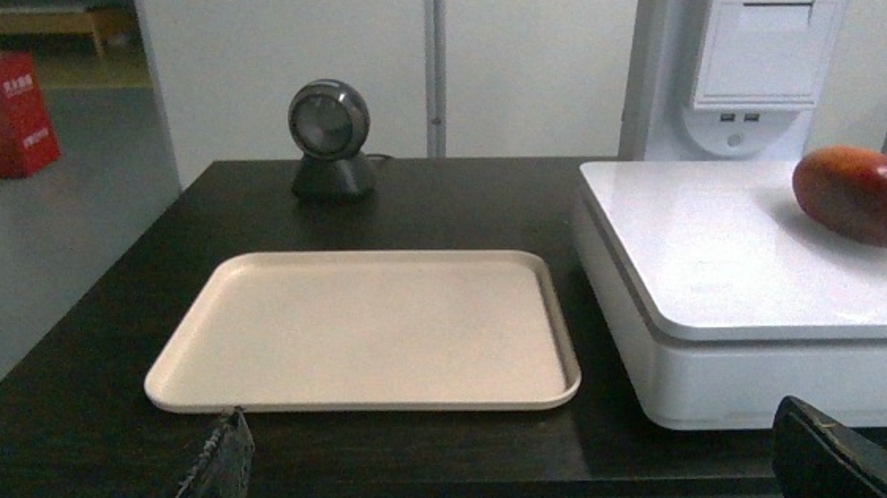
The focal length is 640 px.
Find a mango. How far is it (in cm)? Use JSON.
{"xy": [867, 196], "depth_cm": 40.8}
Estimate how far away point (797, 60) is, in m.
0.581
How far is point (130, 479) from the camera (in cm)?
37.5
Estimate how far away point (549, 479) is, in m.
0.370
